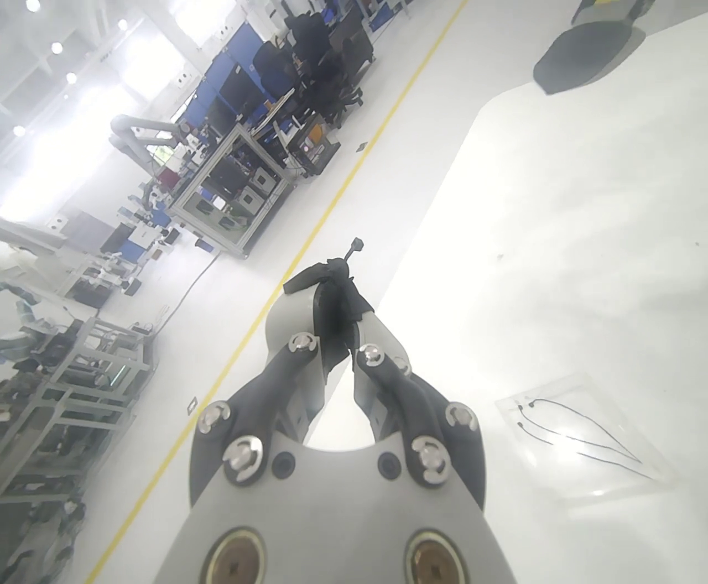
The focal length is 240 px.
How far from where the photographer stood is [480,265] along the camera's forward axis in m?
0.42

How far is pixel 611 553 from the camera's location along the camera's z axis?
21.1cm

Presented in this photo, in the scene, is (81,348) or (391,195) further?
(81,348)

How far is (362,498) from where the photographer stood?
0.182ft

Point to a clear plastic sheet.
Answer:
(582, 437)

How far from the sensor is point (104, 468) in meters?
2.59

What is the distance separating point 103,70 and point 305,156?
447.9cm

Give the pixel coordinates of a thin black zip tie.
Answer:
(355, 246)

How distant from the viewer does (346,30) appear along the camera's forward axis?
3.39 meters

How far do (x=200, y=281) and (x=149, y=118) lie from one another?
210.5 centimetres

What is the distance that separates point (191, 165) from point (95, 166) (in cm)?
344.2

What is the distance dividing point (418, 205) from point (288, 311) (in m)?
1.65

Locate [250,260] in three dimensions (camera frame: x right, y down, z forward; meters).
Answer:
(-1.087, -0.364, 2.984)

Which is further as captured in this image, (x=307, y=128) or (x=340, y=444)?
(x=307, y=128)

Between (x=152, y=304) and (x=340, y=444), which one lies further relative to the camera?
(x=152, y=304)

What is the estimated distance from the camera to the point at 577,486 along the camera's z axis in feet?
0.79

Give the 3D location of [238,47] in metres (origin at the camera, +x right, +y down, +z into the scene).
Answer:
(-1.278, -3.040, 3.094)

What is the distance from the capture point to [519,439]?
0.933 feet

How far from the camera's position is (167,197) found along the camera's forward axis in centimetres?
285.1
